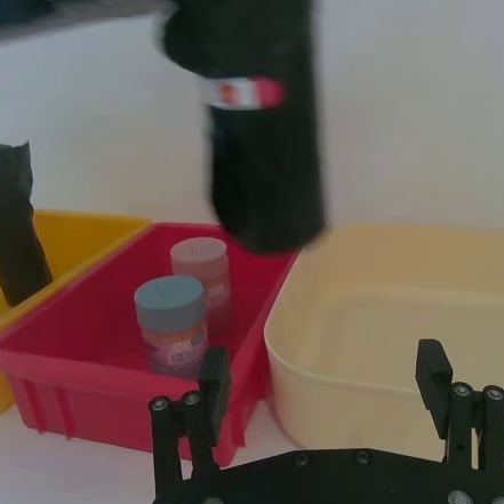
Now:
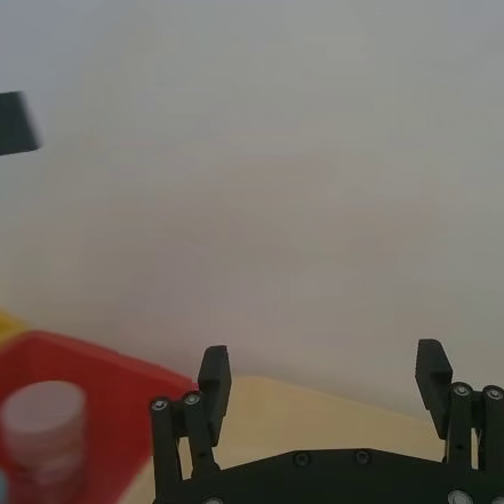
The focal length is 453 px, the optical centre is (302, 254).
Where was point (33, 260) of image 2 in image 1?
[134, 181]
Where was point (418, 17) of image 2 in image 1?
out of view
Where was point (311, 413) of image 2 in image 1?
[397, 243]
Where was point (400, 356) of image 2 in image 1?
[460, 189]
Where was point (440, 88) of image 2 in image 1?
out of view
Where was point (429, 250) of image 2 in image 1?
[471, 89]
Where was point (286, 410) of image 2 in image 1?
[376, 246]
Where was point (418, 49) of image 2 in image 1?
out of view
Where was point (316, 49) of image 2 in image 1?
out of view
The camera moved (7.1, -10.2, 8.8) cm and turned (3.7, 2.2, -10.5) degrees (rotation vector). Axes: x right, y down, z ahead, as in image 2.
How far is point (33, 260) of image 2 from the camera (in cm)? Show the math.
Match in image 1: (134, 181)
Lens distortion: small
With the camera's turn undone = (134, 181) rotated by (-3.7, -2.2, 10.5) degrees = (130, 179)
Disparity in x = 130 − 33 = 97 px
Pixels from centre = 130 − 302 = -172 px
Depth = (focal length × move right − pixels from centre × move ahead) / disparity = (453 × 7.1 − (-172) × 8.8) / 97 = (3216.3 − (-1513.6)) / 97 = 4729.9 / 97 = 48.8 cm
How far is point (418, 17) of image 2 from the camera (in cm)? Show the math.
Match in image 1: out of view, so can't triangulate
Depth by eye ≈ 33.0 cm
